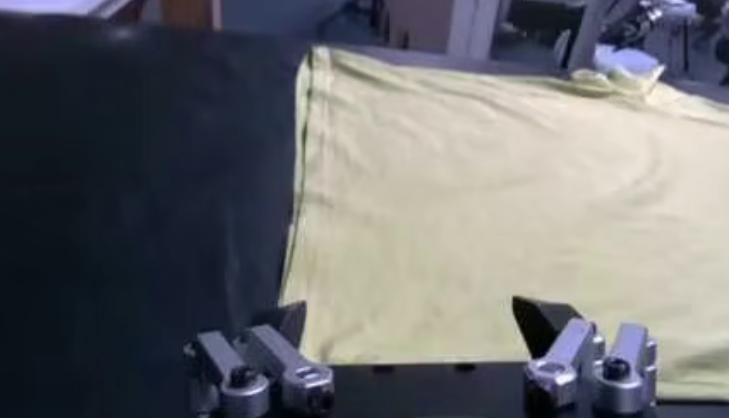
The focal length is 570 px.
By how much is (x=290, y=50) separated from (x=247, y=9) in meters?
3.17

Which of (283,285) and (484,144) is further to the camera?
(484,144)

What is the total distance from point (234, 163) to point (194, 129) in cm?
6.3

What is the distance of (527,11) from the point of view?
3.81 meters

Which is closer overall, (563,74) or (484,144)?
(484,144)

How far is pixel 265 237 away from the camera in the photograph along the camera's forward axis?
35.9 centimetres

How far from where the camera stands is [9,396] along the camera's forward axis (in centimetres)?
24.5

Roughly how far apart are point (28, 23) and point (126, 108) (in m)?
0.24

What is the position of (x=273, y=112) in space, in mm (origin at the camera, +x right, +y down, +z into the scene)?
(-82, -88, 510)

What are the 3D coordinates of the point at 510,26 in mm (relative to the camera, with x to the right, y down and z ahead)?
(1040, -1301, 3909)

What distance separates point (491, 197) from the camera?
424mm

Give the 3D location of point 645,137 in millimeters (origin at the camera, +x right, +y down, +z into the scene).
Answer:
(285, -72, 554)

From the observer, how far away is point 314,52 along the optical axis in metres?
0.63

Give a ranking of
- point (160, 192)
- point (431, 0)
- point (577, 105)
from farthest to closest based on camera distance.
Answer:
point (431, 0) → point (577, 105) → point (160, 192)

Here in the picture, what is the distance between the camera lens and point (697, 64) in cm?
358.8

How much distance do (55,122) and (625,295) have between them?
433 mm

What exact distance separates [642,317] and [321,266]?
19.2 cm

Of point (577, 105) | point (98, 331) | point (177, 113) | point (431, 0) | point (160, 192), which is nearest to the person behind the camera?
point (98, 331)

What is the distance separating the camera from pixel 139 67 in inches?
21.88

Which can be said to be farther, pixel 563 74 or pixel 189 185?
pixel 563 74

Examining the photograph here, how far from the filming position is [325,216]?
1.231 ft

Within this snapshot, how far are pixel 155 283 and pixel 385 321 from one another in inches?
4.98

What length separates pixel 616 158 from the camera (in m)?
0.51
